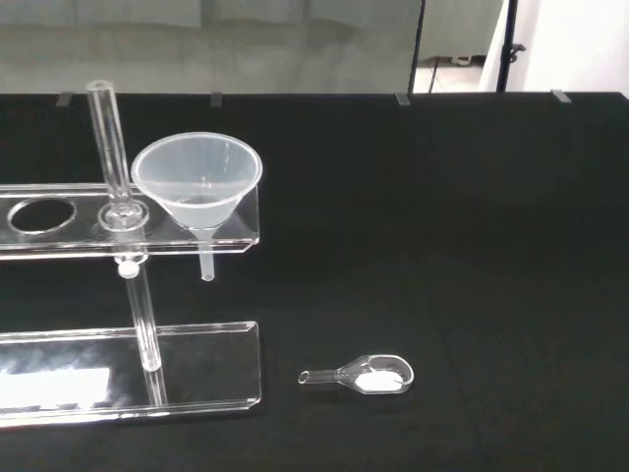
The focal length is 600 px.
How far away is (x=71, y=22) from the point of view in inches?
46.96

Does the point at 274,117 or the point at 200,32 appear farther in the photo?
the point at 200,32

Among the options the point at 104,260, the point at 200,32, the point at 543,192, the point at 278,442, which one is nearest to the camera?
the point at 278,442

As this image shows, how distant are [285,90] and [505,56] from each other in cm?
48.3

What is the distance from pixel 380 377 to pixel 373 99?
22.28 inches

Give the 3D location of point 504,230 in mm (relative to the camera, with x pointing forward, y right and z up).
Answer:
(751, 234, 8)

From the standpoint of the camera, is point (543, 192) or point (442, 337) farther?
point (543, 192)

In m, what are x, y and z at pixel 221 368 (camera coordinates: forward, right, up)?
(0.565, -0.090, -0.123)

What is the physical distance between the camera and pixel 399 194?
0.799m

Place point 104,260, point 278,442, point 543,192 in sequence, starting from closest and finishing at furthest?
1. point 278,442
2. point 104,260
3. point 543,192

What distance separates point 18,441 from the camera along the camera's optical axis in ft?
1.639

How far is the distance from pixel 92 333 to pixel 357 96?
1.969ft

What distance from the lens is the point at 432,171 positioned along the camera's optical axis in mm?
845

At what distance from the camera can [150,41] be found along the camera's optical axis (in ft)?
4.097

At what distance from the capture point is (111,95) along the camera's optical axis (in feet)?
1.282

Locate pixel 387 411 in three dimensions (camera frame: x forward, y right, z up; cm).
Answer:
(54.1, 6.3, -15.7)

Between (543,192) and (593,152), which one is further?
(593,152)

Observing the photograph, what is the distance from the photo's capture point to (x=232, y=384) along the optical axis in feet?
1.813

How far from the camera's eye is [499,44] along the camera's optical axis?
136.9 cm

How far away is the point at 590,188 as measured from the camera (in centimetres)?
83.5

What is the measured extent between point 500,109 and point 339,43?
0.473 m

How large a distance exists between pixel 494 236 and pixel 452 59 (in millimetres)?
2050

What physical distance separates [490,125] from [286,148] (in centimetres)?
33.5
